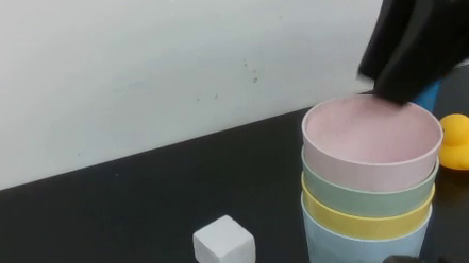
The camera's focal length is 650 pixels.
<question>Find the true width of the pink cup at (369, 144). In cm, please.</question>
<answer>8 centimeters</answer>
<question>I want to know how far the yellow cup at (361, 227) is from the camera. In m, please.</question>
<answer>0.39 meters</answer>
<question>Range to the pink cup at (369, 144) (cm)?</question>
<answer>42 centimeters</answer>
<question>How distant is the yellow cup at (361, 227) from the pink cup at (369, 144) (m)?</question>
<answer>0.06 meters</answer>
